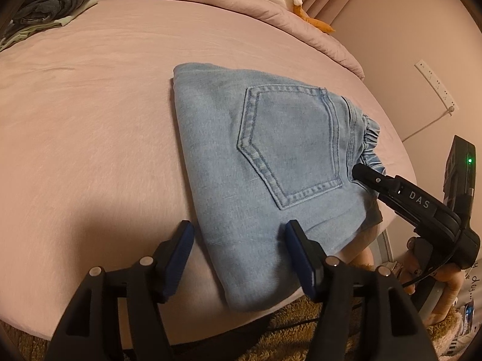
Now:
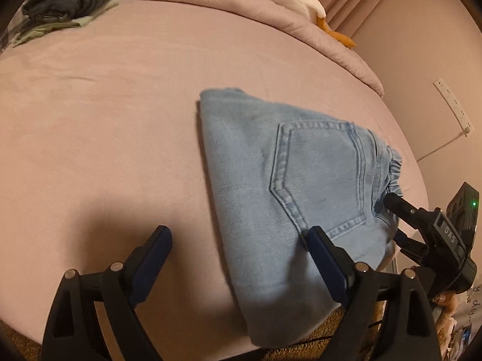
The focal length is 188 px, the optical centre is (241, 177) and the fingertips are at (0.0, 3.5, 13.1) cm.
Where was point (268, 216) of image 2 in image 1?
[236, 171]
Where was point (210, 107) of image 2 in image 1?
[181, 78]
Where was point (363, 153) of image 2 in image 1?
[336, 118]
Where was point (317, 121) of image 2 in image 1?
[286, 85]
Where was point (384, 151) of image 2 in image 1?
[359, 119]
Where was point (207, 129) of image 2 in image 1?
[178, 98]
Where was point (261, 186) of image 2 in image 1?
[229, 145]
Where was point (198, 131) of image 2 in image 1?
[171, 103]
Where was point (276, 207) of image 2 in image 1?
[244, 163]
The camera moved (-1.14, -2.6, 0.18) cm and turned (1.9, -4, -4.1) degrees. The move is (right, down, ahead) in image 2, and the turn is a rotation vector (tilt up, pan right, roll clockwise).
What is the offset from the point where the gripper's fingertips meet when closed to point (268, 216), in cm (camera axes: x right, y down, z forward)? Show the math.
Same point in image 1: (236, 171)
Lens distortion: small
Without the rotation = (236, 171) rotated by (-1.9, 4, 4.1) degrees = (249, 177)
Parallax in y = 177 - 216 = -39 px
Pixels from centre = 177 - 177 = 0 px
Depth = (focal length * move down - pixels from centre * move ahead) / parallax = (188 * (-2.6) - 0 * 0.18) / (-39) = (-488.8 - 0) / (-39) = -488.8 / (-39) = 12.5 cm
Right of the camera = (x - centre x) * depth / focal length = (268 - 241) * 12.5 / 188 = 1.8 cm
Down from the camera = (y - centre y) * depth / focal length = (216 - 177) * 12.5 / 188 = 2.6 cm
Offset = (right, down, depth) - fingertips = (1.8, 2.6, 12.5) - (0.0, 3.5, 13.1) = (1.8, -0.9, -0.6) cm
Between the fingers? yes
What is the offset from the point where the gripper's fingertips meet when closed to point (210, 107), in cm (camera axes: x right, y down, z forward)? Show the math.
Same point in image 1: (181, 78)
Lens distortion: too large to triangulate
Estimated depth ~ 14.3 cm
Right of the camera ~ -2.6 cm
Down from the camera ~ -5.7 cm
Offset = (right, down, depth) - fingertips = (-2.6, -5.7, 14.3) - (0.0, 3.5, 13.1) = (-2.6, -9.2, 1.2) cm
Between the fingers? no
